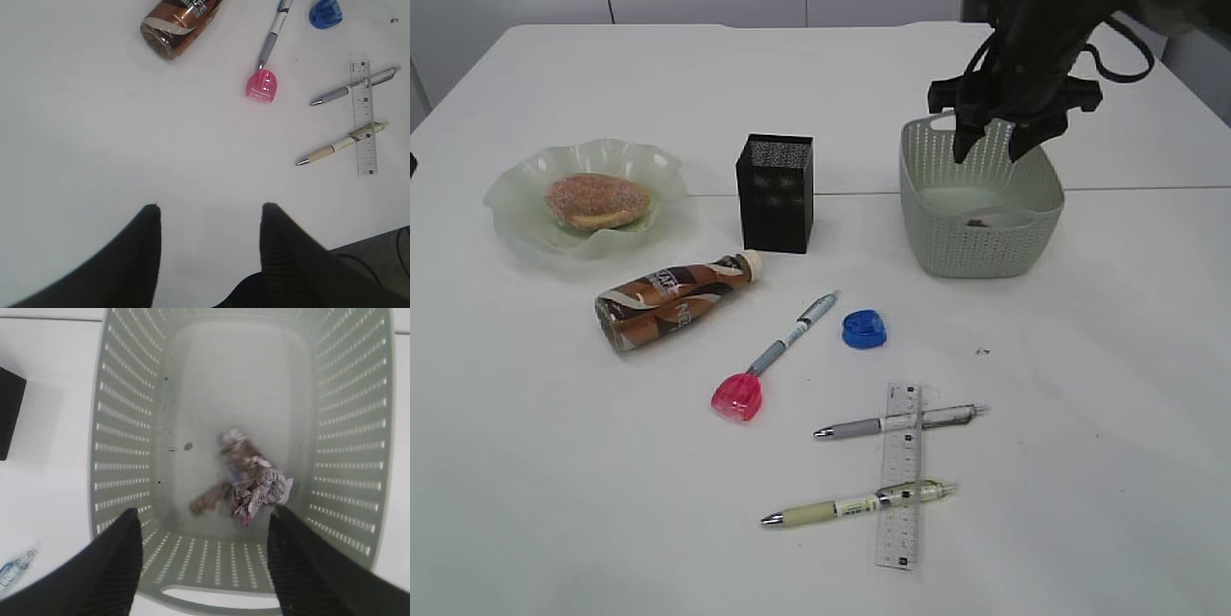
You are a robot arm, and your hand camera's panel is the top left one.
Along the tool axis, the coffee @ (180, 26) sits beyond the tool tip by 27 centimeters.
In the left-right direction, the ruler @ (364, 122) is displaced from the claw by 22 centimeters to the right.
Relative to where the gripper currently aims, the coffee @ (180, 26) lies 3 centimeters to the left and 7 centimeters up.
